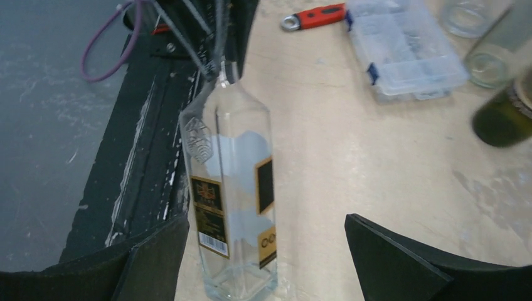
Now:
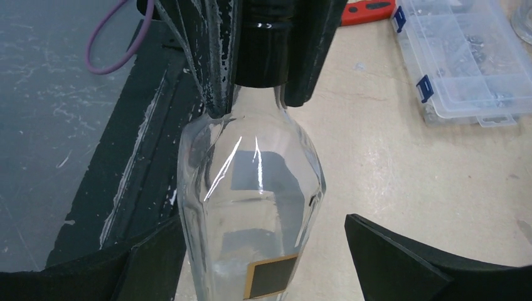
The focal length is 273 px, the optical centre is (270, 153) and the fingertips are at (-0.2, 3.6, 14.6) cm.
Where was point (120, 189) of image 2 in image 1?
[125, 176]
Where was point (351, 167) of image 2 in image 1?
[319, 142]
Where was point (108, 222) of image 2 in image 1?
[117, 204]
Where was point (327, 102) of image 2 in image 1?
[296, 91]
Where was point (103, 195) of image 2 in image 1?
[111, 182]
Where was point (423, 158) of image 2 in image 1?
[377, 130]
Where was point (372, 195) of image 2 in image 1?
[338, 162]
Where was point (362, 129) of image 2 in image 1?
[326, 111]
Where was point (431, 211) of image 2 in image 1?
[386, 170]
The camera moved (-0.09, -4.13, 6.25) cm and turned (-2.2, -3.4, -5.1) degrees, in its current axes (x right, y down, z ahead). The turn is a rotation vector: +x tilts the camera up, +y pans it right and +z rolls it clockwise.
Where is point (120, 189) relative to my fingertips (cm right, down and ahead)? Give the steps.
In image 1: (125, 176)
Lens distortion: small
With the camera's turn undone = (125, 176) rotated by (2.2, 3.4, 5.1) degrees = (144, 153)
Parallax in y = 153 − 189 = -36 px
Pixels from centre = 153 − 153 = 0 px
Depth = (focal length × move down − pixels from centre × move ahead) ÷ parallax = (273 × (-4.13) − 0 × 6.25) ÷ (-36) = (-1127.49 − 0) ÷ (-36) = -1127.49 ÷ (-36) = 31.3 cm
Right of the camera ≈ -17.4 cm
Down from the camera ≈ 4.2 cm
Offset = (right, down, depth) − fingertips = (-17.4, 4.2, 31.3) − (-0.2, 3.6, 14.6) = (-17.2, 0.6, 16.7) cm
Is that point where the fingertips would close? no
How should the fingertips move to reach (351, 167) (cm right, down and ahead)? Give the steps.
In image 1: (319, 142)
Lens distortion: small
With the camera's turn undone = (319, 142) rotated by (2.2, 3.4, 5.1) degrees = (337, 136)
Parallax in y = 136 − 167 = -31 px
Pixels from centre = 136 − 153 = -17 px
Depth = (focal length × move down − pixels from centre × move ahead) ÷ parallax = (273 × (-4.13) − (-17) × 6.25) ÷ (-31) = (-1127.49 − (-106.25)) ÷ (-31) = -1021.24 ÷ (-31) = 32.9 cm
Right of the camera = (x − centre x) × depth ÷ focal length = (351 − 270) × 32.9 ÷ 273 = 9.8 cm
Down from the camera = (y − centre y) × depth ÷ focal length = (167 − 153) × 32.9 ÷ 273 = 1.7 cm
Offset = (right, down, depth) − fingertips = (9.8, 1.7, 32.9) − (-0.2, 3.6, 14.6) = (10.0, -1.9, 18.3) cm
Is that point where the fingertips would close? no
